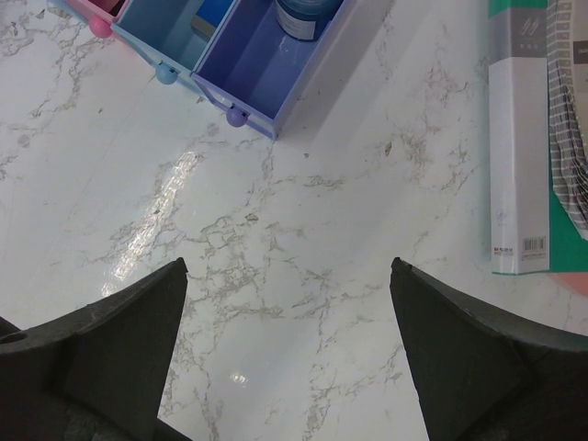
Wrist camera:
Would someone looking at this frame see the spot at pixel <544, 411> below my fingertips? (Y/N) Y.
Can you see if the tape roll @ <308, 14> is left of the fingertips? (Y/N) N
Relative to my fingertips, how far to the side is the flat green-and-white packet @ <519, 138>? Estimate: 7.9 inches to the right.
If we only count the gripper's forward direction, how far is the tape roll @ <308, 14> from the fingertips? 9.4 inches.
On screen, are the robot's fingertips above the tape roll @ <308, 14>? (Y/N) N.
